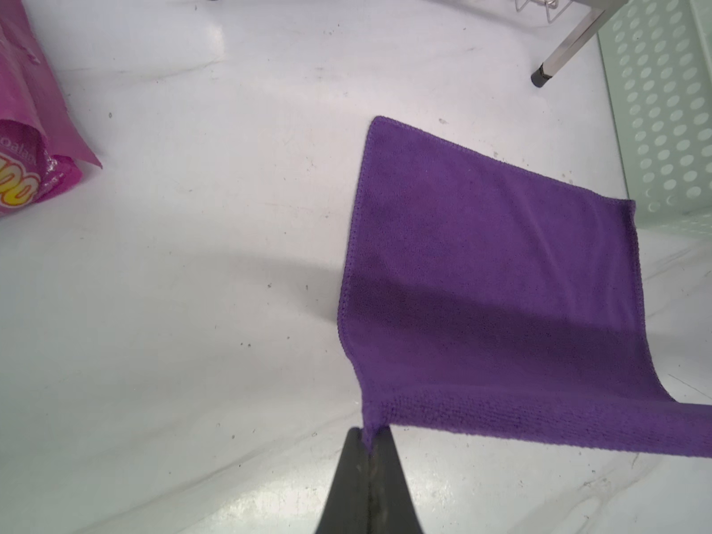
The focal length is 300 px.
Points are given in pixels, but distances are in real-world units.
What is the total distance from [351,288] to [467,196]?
0.413 feet

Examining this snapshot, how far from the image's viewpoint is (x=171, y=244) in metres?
0.178

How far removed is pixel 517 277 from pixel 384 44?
21.5 centimetres

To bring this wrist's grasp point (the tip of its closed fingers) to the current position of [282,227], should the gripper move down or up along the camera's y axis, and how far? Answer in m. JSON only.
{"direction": "up", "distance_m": 0.075}

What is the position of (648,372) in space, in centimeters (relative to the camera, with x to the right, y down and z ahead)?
(26.6, 9.0, 27.3)

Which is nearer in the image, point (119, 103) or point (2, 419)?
point (2, 419)

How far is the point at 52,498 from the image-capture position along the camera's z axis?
0.471 feet

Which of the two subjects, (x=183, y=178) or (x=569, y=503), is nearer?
(x=183, y=178)

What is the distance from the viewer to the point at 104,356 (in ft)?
0.523

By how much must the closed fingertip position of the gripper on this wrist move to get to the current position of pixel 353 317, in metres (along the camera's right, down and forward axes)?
(-0.001, -0.018, 0.108)

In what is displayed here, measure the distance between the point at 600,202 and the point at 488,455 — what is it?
253 mm

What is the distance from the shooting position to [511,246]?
0.255 meters

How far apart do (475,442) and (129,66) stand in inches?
13.06

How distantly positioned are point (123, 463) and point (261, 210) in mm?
150

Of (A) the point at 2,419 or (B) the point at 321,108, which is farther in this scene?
(B) the point at 321,108

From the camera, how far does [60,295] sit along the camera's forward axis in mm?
158

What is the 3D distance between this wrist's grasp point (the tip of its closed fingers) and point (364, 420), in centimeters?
0.9

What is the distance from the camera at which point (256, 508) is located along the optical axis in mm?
168

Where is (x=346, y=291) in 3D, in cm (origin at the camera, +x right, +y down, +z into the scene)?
(-0.6, 1.6, 20.6)

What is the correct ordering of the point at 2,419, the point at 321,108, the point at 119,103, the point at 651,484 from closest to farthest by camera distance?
1. the point at 2,419
2. the point at 119,103
3. the point at 321,108
4. the point at 651,484

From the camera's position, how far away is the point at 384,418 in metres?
0.092

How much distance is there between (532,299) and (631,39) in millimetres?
312

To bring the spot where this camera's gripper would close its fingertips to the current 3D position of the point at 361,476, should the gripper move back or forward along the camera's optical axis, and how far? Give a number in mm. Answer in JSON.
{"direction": "back", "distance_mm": 24}

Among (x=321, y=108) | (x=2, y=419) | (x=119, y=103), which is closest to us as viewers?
(x=2, y=419)

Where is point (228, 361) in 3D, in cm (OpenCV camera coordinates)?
(-7.5, 5.2, 17.7)

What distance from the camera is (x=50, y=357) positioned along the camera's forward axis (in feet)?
0.501

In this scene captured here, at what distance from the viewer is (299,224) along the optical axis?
20.4 centimetres
